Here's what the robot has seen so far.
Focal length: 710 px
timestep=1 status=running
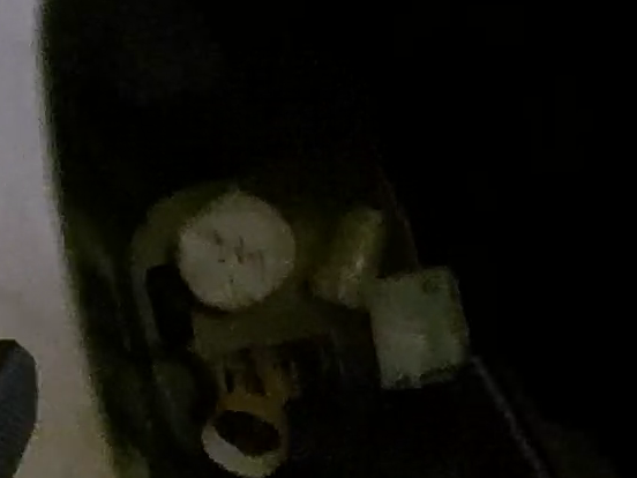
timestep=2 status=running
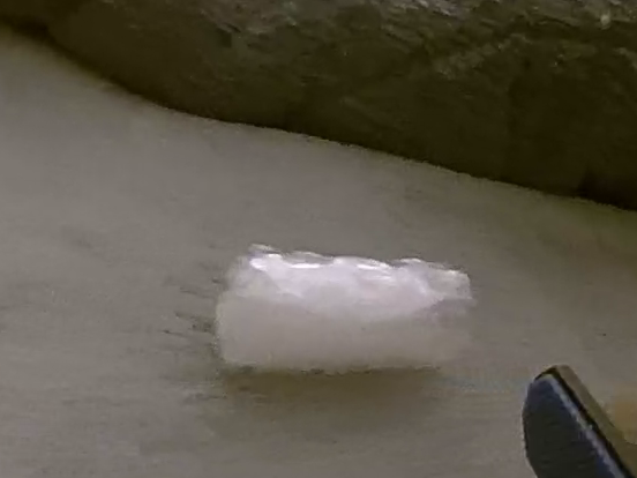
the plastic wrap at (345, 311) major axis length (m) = 0.069
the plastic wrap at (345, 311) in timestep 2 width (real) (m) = 0.031
